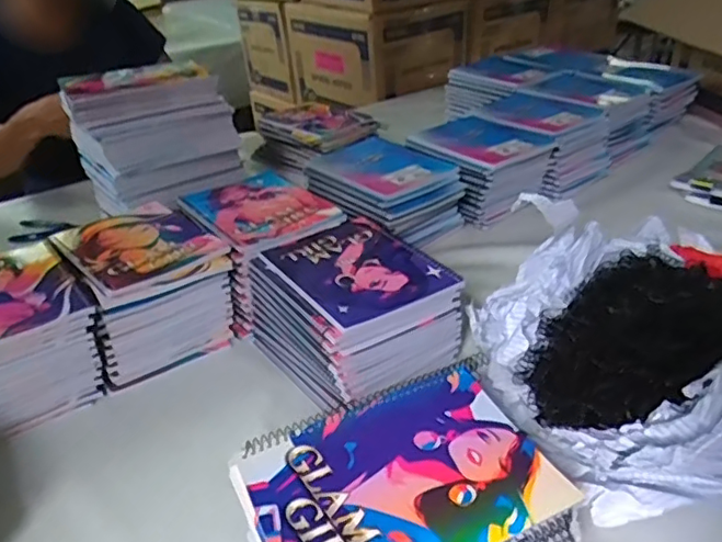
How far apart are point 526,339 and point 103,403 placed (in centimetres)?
45.2

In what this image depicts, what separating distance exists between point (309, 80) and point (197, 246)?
122.0 centimetres

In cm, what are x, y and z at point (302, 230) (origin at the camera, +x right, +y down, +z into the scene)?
(-7.2, -5.0, 76.8)

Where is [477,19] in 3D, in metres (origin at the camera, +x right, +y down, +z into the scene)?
(0.320, -0.694, 1.701)

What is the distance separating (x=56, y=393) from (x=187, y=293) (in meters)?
0.172

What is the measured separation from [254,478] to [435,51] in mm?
1485

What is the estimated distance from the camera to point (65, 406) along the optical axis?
0.666 metres

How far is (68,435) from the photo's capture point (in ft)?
2.079

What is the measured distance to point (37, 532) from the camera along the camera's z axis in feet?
1.763

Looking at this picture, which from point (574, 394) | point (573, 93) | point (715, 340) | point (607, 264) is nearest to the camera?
point (715, 340)

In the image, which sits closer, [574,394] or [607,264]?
[574,394]

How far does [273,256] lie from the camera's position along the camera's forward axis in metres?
0.710

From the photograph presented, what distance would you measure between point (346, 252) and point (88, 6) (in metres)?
0.921

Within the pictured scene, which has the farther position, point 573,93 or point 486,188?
point 573,93

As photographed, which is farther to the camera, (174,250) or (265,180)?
(265,180)

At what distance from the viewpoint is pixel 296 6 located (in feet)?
5.754

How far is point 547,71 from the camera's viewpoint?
4.429ft

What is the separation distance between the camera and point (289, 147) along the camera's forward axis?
1.230 m

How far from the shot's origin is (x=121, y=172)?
86.8cm

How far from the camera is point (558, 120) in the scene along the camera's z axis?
105.6 cm

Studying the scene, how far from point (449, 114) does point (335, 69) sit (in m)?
0.431

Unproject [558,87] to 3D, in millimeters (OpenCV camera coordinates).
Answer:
(400, -372, 1251)

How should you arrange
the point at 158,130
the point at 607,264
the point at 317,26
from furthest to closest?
the point at 317,26, the point at 158,130, the point at 607,264
